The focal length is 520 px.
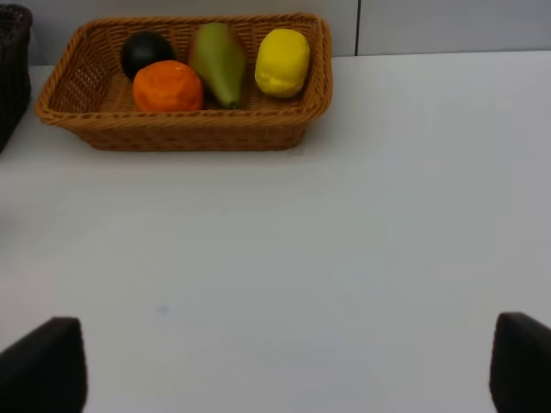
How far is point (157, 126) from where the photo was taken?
0.49 m

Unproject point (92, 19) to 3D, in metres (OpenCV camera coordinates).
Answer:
(-0.223, -0.235, 0.646)

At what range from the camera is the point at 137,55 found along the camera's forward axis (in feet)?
1.91

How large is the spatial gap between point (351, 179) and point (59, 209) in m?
0.29

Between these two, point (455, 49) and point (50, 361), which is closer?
point (50, 361)

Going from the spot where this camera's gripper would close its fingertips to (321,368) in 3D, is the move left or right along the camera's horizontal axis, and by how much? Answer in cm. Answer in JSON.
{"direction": "right", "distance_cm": 3.1}

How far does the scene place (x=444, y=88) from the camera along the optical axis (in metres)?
0.61

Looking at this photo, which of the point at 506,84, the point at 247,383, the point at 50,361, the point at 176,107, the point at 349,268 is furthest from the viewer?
the point at 506,84

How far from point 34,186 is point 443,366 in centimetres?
42.7

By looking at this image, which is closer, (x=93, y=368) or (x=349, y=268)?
(x=93, y=368)

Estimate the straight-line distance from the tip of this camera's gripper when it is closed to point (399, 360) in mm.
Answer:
298

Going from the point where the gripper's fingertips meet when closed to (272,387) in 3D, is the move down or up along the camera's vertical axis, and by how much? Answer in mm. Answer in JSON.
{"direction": "down", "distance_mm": 100}

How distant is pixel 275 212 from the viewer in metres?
0.50

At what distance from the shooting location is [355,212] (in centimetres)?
49.1

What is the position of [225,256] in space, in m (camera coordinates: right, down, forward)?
(-0.043, 0.042, 0.465)

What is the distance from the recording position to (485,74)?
625 mm

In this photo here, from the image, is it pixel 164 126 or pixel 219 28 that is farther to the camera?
pixel 219 28

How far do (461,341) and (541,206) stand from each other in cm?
16.9

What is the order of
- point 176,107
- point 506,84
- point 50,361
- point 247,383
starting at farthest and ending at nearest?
point 506,84 > point 176,107 > point 247,383 > point 50,361

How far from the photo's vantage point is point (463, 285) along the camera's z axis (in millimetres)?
432

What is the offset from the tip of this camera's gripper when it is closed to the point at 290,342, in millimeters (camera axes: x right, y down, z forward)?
(8, 73, 286)

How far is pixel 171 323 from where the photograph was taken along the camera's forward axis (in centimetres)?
42.3

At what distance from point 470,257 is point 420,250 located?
4.1 centimetres

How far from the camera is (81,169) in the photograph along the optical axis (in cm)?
55.3

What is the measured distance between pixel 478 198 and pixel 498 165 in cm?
5.2

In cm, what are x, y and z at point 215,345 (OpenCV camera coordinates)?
(-4.6, 10.6, 40.8)
